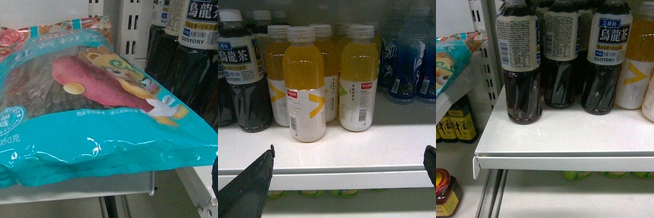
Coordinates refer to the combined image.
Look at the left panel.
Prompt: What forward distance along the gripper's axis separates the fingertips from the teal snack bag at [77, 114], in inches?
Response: About 4.3 in

